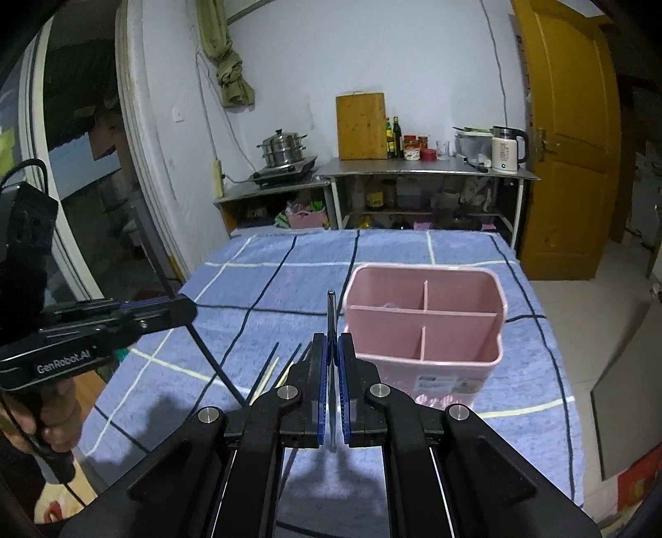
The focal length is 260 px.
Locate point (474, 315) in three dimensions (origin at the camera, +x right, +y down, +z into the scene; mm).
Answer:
(133, 34, 205)

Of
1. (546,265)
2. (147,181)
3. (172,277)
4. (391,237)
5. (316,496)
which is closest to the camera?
(316,496)

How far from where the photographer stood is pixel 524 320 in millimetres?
307

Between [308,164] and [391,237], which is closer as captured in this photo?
[391,237]

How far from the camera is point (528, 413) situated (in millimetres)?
199

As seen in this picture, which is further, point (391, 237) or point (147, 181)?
point (147, 181)

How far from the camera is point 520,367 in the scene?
0.252 m

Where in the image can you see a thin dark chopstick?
(331,311)

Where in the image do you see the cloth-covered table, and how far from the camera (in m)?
(289, 269), 0.550 m

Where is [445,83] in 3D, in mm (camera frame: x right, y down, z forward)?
(709, -1185, 1091)

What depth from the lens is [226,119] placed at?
138.4cm

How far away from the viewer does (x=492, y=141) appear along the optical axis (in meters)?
0.947

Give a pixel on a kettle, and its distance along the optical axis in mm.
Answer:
[507,149], 879 mm

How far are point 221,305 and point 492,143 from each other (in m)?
1.345

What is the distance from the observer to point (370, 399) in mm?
75

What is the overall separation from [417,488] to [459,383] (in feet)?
0.624

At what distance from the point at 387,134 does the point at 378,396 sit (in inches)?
63.46

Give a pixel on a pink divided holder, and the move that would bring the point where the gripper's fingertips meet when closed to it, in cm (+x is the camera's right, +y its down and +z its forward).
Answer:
(421, 326), offset (8.8, 1.0, 10.1)

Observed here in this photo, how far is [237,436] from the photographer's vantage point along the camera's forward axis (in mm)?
61

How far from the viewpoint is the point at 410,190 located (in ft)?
4.742

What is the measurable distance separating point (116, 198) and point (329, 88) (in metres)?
2.765
